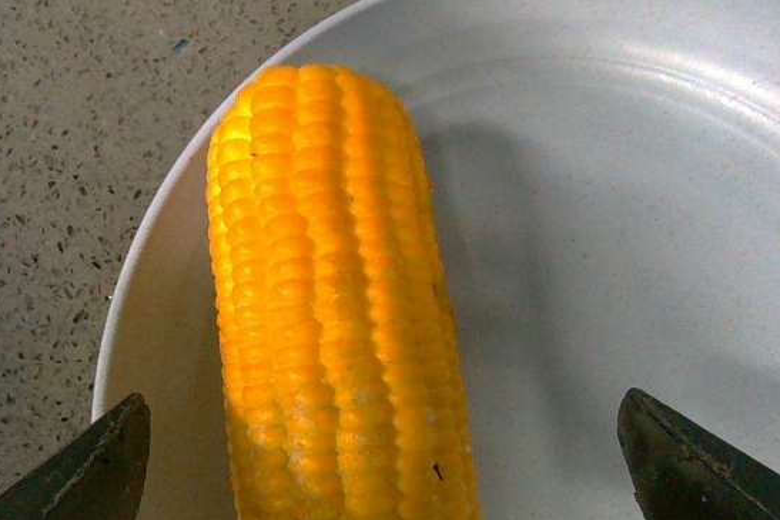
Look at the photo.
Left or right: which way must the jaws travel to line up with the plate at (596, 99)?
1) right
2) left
1)
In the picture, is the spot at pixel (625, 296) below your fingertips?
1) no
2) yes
1)
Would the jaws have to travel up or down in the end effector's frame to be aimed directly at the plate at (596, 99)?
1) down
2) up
2)
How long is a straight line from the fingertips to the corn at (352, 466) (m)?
0.013 m
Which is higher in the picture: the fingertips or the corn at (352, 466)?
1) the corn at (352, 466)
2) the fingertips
2)
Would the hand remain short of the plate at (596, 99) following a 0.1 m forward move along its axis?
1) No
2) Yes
1)
